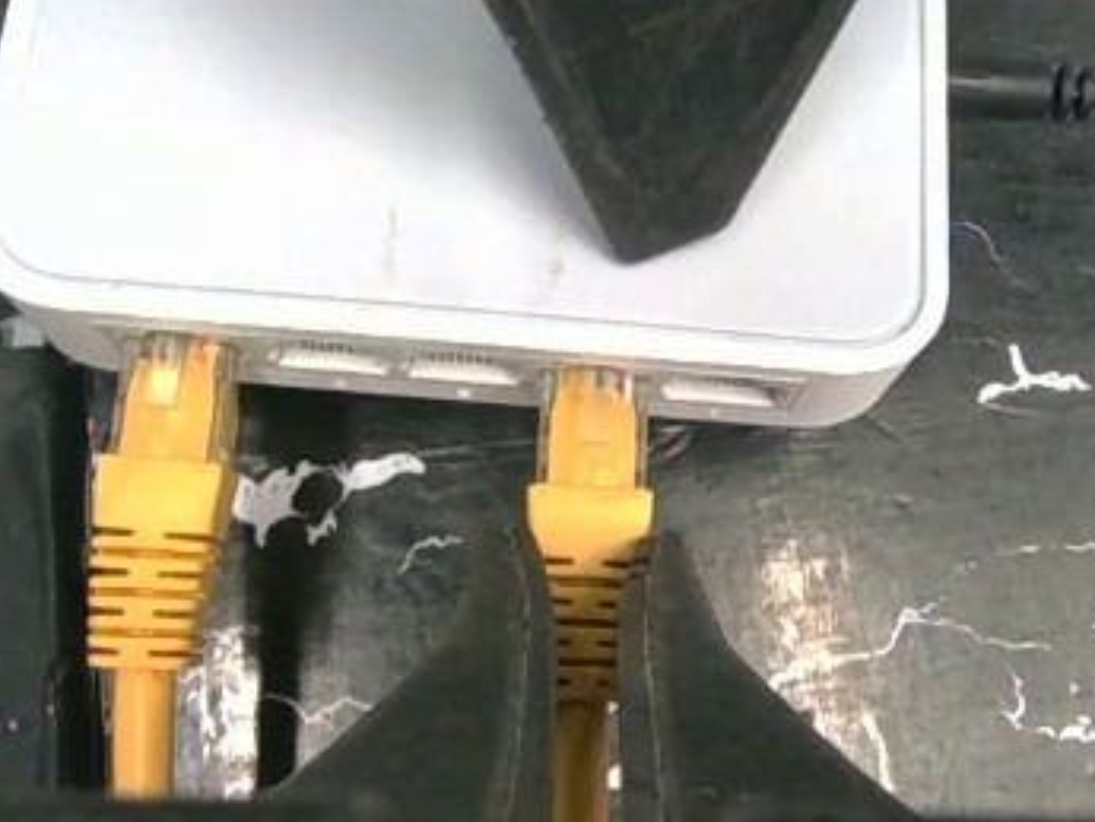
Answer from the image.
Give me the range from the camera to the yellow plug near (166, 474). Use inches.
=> 5.5 inches
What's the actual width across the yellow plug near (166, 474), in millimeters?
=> 12 millimeters
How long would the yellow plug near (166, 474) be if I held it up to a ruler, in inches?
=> 1.6 inches
